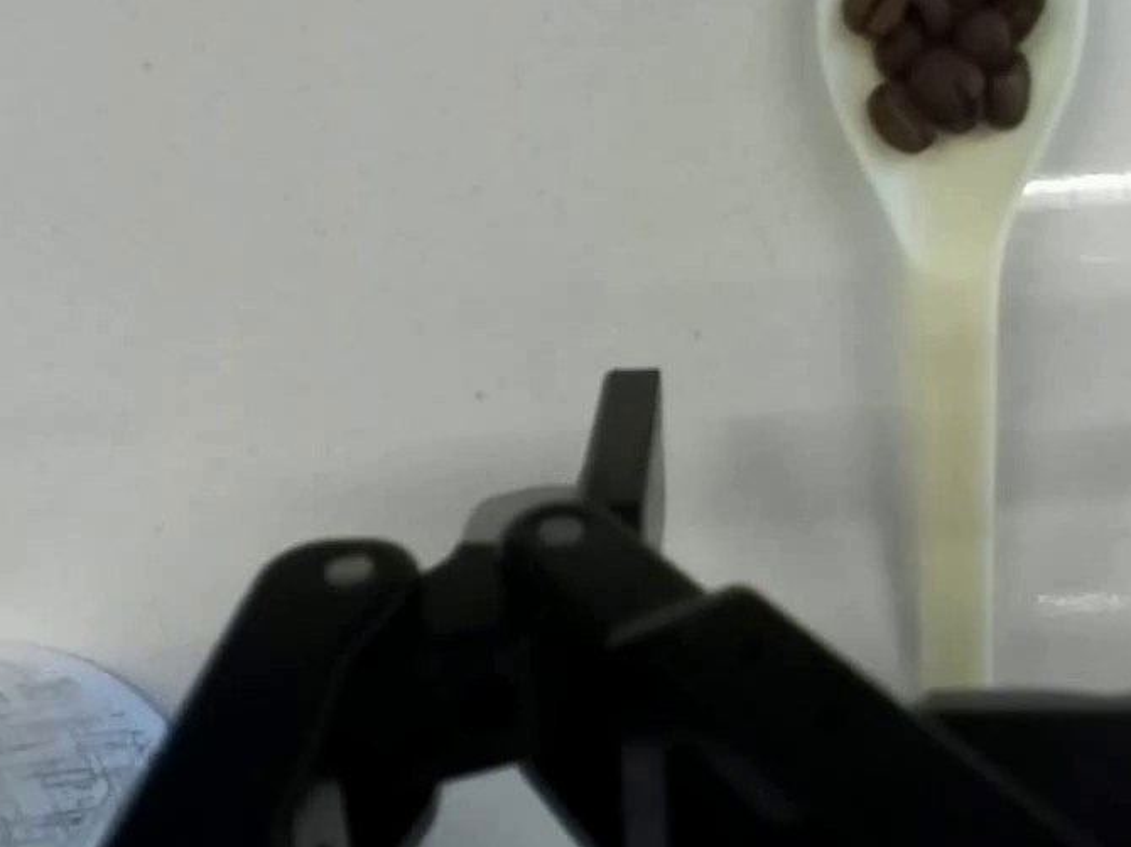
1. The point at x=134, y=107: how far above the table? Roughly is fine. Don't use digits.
zero centimetres
